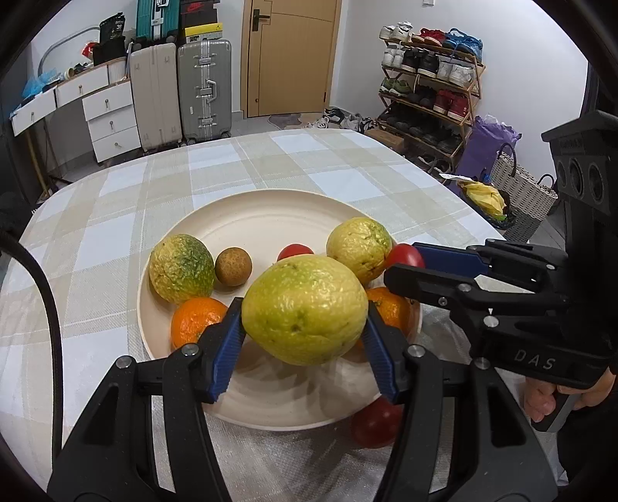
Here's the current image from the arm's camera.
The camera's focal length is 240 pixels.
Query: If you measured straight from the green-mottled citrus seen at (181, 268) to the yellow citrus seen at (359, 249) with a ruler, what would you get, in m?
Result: around 0.137 meters
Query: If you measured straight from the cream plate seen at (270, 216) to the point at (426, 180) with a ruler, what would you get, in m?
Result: around 0.337 meters
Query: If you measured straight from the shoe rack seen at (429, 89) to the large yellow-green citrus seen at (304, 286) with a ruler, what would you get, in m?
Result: around 2.002 meters
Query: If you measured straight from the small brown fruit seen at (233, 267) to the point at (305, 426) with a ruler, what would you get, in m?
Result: around 0.132 meters
